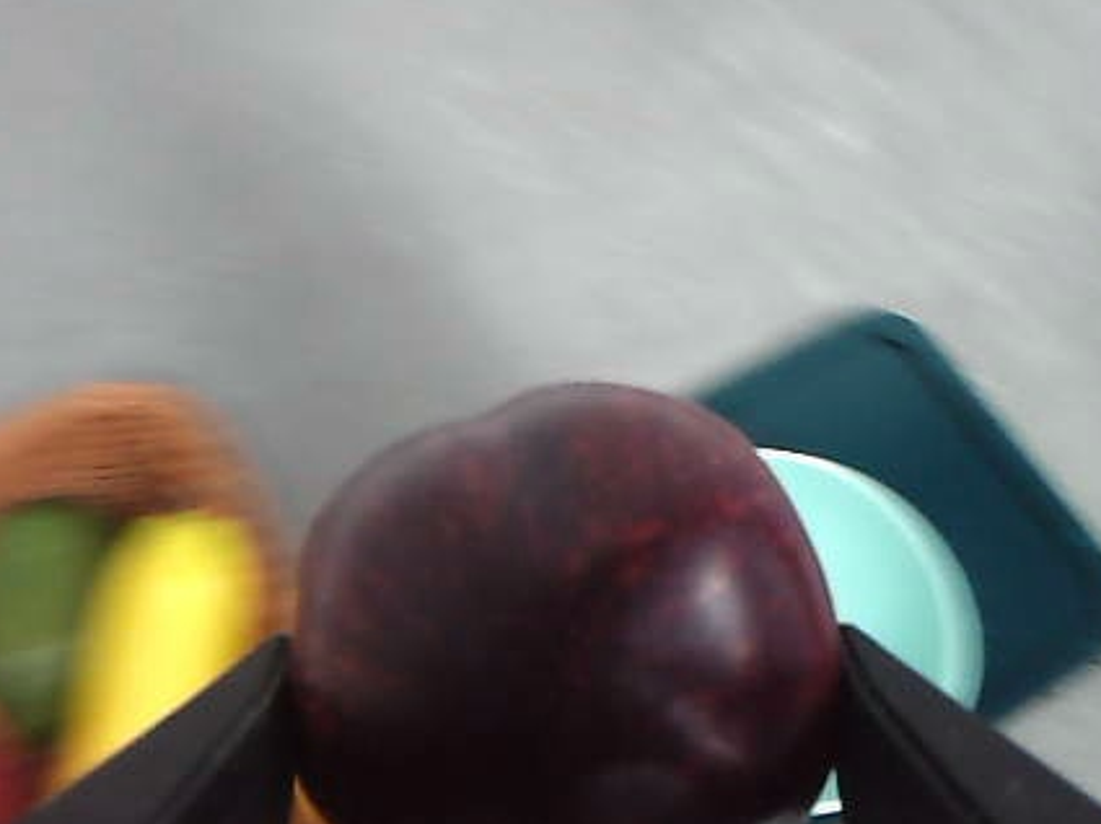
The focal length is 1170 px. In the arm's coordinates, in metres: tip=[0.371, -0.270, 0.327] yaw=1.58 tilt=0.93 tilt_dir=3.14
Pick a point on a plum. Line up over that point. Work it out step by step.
Plum: pixel (566, 651)
Spot straight below the gripper: (578, 664)
Error right in the image ≈ -0.001 m
Error up in the image ≈ -0.008 m
Image right, in the arm's axes = (cos(yaw), sin(yaw)) = (cos(1.58), sin(1.58)) = (-0.009, 1.000)
Image up, in the arm's axes = (-sin(yaw), cos(yaw)) = (-1.000, -0.009)
Move = error right × image right + error up × image up = -0.001 × (-0.009, 1.000) + (-0.008) × (-1.000, -0.009) = (0.008, -0.001) m
New position = tip + move = (0.371, -0.270) + (0.008, -0.001) = (0.379, -0.271) m
Distance to move = √(0.008² + (-0.001)²) = 0.008 m
Lined up already (within 0.02 m)? 0.008 < 0.02, so yes
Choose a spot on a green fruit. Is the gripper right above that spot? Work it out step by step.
Green fruit: pixel (29, 602)
Spot straight below the gripper: (578, 664)
Error right in the image ≈ -0.164 m
Error up in the image ≈ 0.100 m
Image right, in the arm's axes = (cos(yaw), sin(yaw)) = (cos(1.58), sin(1.58)) = (-0.009, 1.000)
Image up, in the arm's axes = (-sin(yaw), cos(yaw)) = (-1.000, -0.009)
Move = error right × image right + error up × image up = -0.164 × (-0.009, 1.000) + 0.100 × (-1.000, -0.009) = (-0.099, -0.165) m
New position = tip + move = (0.371, -0.270) + (-0.099, -0.165) = (0.272, -0.435) m
Distance to move = √((-0.099)² + (-0.165)²) = 0.192 m
Lined up (within 0.02 m)? 0.192 ≥ 0.02, so no
